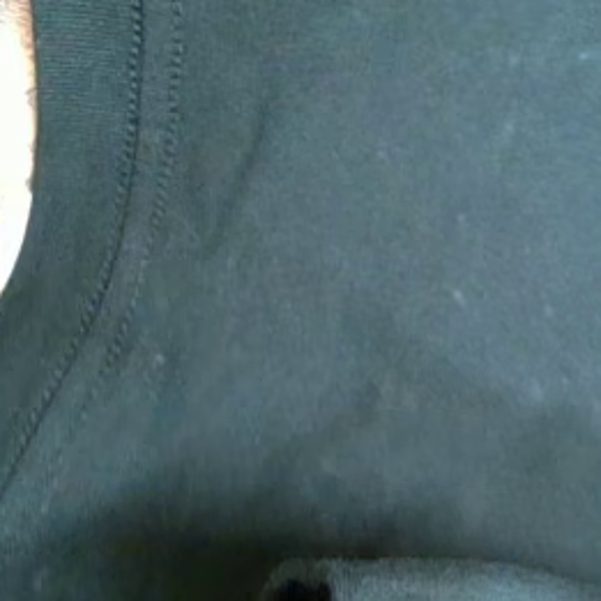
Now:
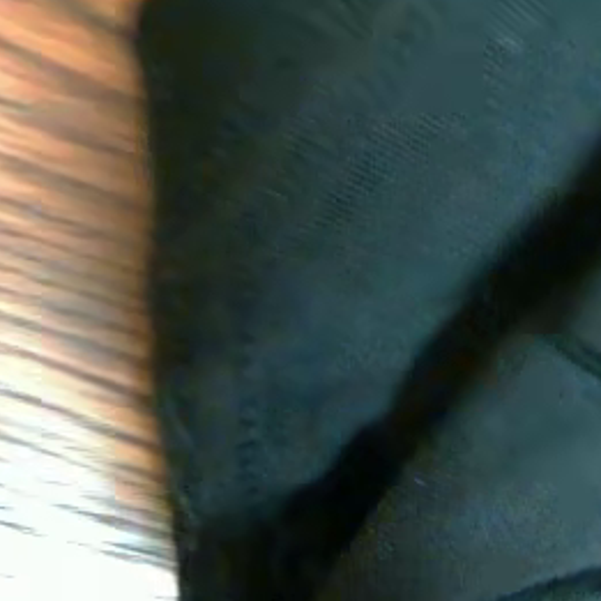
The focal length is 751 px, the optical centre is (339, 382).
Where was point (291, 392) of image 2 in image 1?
out of view
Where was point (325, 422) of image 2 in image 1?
out of view
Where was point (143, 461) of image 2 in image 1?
out of view
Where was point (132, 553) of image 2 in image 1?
out of view
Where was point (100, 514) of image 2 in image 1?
out of view
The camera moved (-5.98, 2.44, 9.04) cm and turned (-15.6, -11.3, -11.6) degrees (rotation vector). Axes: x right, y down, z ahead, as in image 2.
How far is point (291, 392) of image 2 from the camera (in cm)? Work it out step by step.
Same point in image 1: out of view, so can't triangulate
Estimated depth ≈ 9.4 cm
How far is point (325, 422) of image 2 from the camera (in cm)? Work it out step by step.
Same point in image 1: out of view, so can't triangulate
Estimated depth ≈ 9.6 cm
